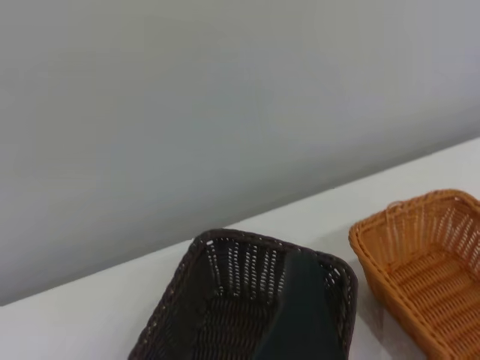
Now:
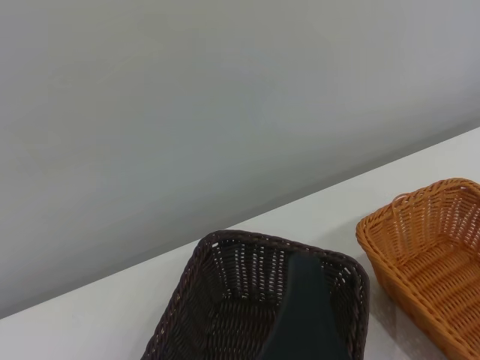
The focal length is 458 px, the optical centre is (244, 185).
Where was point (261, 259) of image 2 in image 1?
[254, 258]
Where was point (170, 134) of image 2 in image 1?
[171, 132]
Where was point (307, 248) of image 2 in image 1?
[298, 249]
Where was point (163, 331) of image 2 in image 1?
[155, 324]
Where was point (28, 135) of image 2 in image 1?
[32, 127]
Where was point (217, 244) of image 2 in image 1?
[211, 241]
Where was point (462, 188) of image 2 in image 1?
[456, 199]
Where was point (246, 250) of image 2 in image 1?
[239, 249]
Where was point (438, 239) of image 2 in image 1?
[430, 248]
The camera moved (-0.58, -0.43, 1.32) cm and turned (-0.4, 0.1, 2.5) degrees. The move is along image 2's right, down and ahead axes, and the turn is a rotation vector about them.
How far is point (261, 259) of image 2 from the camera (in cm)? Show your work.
In image 1: (254, 258)
Lens distortion: small
With the camera's turn undone = (254, 258) rotated by (0.4, -0.1, -2.5) degrees = (256, 254)
Parallax in x = 256 - 261 = -5 px, too small to triangulate
Estimated depth ≈ 57.1 cm
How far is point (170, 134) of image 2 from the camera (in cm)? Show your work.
In image 1: (171, 132)
Lens distortion: small
With the camera's turn undone = (171, 132) rotated by (0.4, -0.1, -2.5) degrees = (168, 132)
Parallax in x = 168 - 170 = -2 px, too small to triangulate
Estimated depth ≈ 64.4 cm
